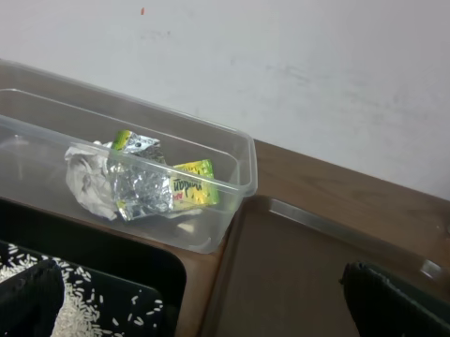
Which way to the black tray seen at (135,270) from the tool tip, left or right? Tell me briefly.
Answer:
Easy: left.
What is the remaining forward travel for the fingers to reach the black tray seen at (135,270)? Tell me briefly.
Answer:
Around 13.3 centimeters forward.
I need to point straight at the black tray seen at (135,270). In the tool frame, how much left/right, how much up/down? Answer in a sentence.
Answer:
The gripper should go 6.0 centimeters left and 12.8 centimeters down.
